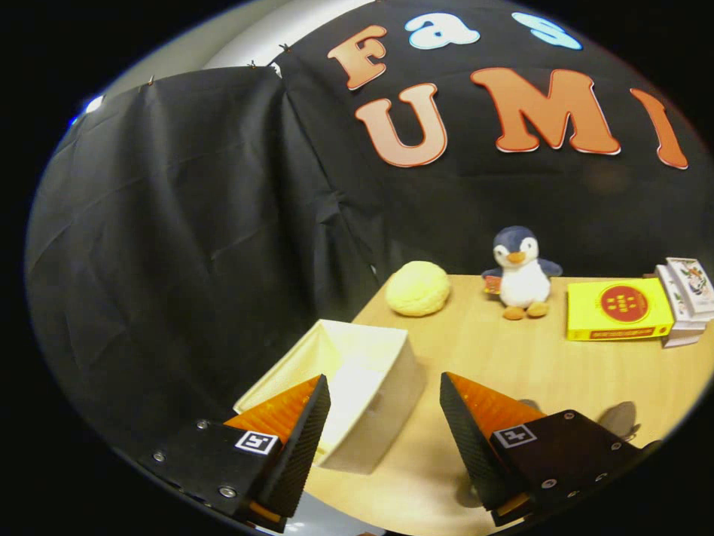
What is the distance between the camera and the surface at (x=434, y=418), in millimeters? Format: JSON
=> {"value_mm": 346}
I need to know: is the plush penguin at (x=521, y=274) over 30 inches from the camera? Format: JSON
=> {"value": false}
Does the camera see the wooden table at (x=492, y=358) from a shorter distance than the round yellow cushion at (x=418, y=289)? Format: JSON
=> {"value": true}
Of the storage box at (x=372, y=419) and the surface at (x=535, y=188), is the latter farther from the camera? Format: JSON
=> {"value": true}
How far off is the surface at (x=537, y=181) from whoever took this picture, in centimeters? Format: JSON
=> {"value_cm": 50.1}
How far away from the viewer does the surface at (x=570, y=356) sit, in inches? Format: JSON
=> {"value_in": 12.0}
